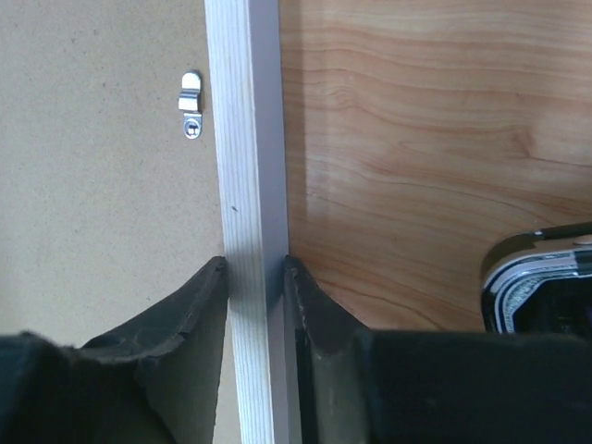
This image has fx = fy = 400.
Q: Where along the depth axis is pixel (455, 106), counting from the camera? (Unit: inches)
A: roughly 4.6 inches
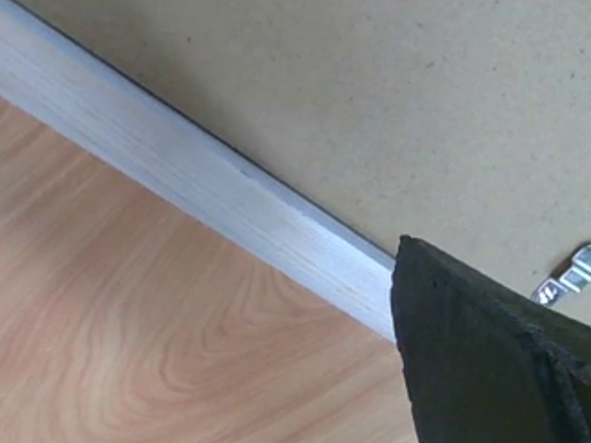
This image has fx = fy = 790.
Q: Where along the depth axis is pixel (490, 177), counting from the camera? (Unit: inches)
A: roughly 8.1 inches
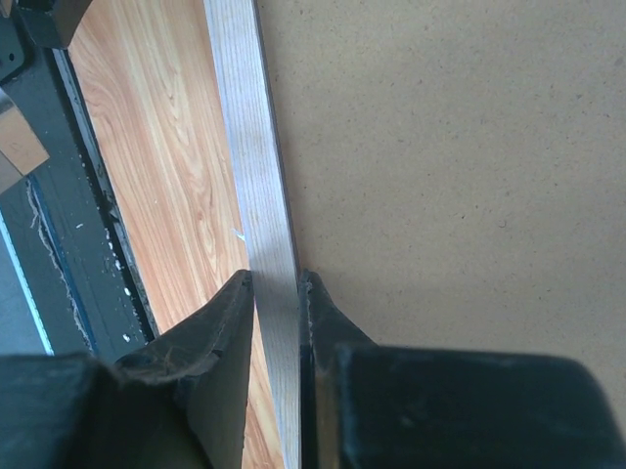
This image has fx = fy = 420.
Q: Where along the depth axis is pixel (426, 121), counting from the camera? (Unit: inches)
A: roughly 6.1 inches
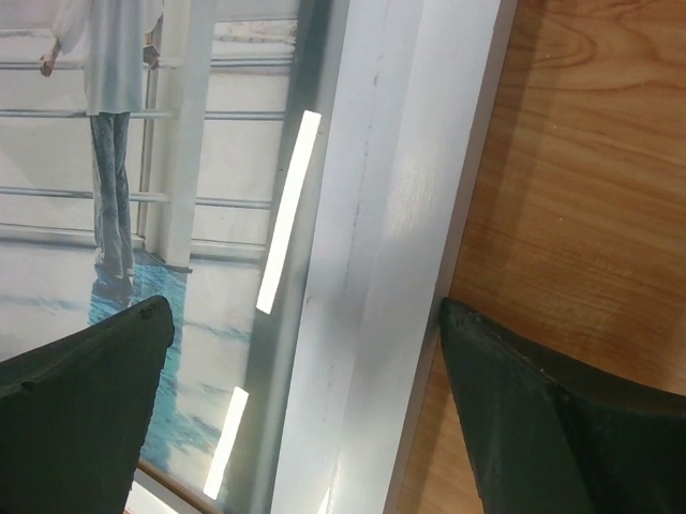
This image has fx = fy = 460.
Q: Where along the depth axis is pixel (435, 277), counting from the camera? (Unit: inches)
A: roughly 5.8 inches
